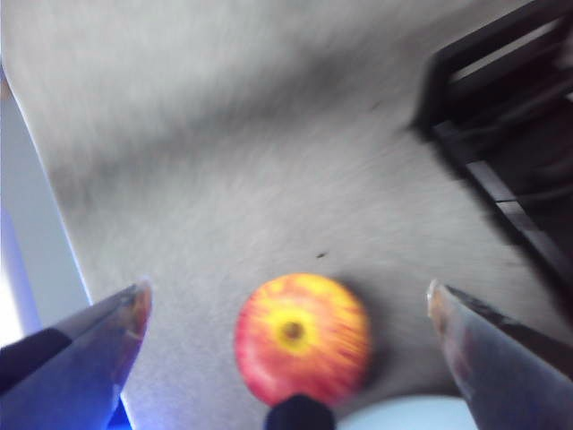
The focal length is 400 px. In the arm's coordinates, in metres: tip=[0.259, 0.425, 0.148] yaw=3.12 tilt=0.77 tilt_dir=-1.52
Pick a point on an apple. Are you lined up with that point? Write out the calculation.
Apple: at (303, 337)
Going straight down, the gripper lands at: (302, 328)
Error right in the picture ≈ 0.001 m
Error up in the picture ≈ -0.004 m
Picture right, in the arm's axes = (cos(yaw), sin(yaw)) = (cos(3.12), sin(3.12)) = (-1.000, 0.022)
Picture up, in the arm's axes = (-sin(yaw), cos(yaw)) = (-0.022, -1.000)
Move = error right × picture right + error up × picture up = 0.001 × (-1.000, 0.022) + (-0.004) × (-0.022, -1.000) = (-0.001, 0.004) m
Goal = tip + move = (0.259, 0.425) + (-0.001, 0.004) = (0.258, 0.429) m
Length of the move = √((-0.001)² + 0.004²) = 0.004 m
Lined up (within 0.02 m)? 0.004 < 0.02, so yes
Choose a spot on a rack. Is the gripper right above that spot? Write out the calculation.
Rack: at (511, 134)
Going straight down, the gripper lands at: (302, 328)
Error right in the picture ≈ 0.132 m
Error up in the picture ≈ 0.120 m
Picture right, in the arm's axes = (cos(yaw), sin(yaw)) = (cos(3.12), sin(3.12)) = (-1.000, 0.022)
Picture up, in the arm's axes = (-sin(yaw), cos(yaw)) = (-0.022, -1.000)
Move = error right × picture right + error up × picture up = 0.132 × (-1.000, 0.022) + 0.120 × (-0.022, -1.000) = (-0.135, -0.117) m
Goal = tip + move = (0.259, 0.425) + (-0.135, -0.117) = (0.124, 0.308) m
Length of the move = √((-0.135)² + (-0.117)²) = 0.179 m
Lined up (within 0.02 m)? 0.179 ≥ 0.02, so no
